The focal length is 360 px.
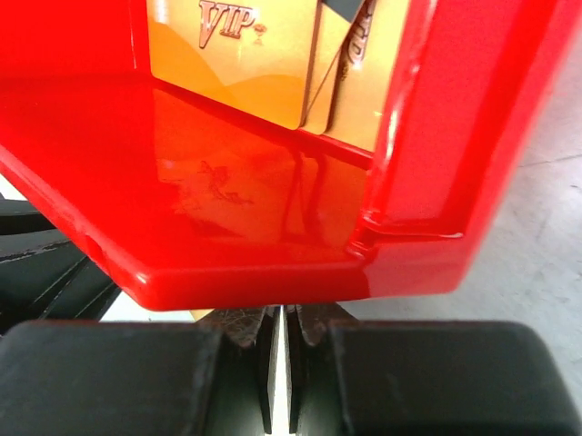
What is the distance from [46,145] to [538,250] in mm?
128

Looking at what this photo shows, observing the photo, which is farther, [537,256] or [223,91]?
[223,91]

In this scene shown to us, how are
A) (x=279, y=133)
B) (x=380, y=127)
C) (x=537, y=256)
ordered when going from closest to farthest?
(x=380, y=127) < (x=537, y=256) < (x=279, y=133)

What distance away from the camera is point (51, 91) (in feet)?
0.420

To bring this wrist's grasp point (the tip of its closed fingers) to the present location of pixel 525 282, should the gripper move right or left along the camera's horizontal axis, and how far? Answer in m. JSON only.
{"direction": "right", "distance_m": 0.066}

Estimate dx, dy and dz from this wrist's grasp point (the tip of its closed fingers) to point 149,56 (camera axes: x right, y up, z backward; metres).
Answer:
(-0.057, 0.088, -0.004)

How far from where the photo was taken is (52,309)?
0.556ft

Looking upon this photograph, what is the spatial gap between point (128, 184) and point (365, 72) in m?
0.067

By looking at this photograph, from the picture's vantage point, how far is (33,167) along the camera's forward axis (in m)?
0.081

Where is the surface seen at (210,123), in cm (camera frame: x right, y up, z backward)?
(-2.6, 3.1, -11.7)

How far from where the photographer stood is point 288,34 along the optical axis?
0.337 ft

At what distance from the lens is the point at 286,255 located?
0.063 m

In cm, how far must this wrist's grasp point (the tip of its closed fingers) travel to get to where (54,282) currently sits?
10.8

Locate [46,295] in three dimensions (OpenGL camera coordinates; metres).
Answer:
(-0.112, -0.037, -0.164)

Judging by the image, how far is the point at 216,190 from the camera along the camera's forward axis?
0.262 ft

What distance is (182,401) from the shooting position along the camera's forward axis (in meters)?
0.030

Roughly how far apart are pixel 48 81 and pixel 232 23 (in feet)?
0.257

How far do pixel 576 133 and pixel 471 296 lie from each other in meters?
0.051

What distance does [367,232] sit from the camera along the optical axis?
0.064m

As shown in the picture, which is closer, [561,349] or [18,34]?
[561,349]

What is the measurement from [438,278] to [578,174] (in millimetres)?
43

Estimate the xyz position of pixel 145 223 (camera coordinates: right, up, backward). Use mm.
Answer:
(-27, -1, -67)

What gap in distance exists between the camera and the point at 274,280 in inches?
2.39

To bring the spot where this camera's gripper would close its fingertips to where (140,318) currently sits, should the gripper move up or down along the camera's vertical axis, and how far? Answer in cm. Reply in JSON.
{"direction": "down", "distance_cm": 6.0}

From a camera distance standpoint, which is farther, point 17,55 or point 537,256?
point 17,55

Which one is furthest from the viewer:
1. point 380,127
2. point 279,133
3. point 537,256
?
point 279,133

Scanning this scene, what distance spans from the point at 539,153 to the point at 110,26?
16.2cm
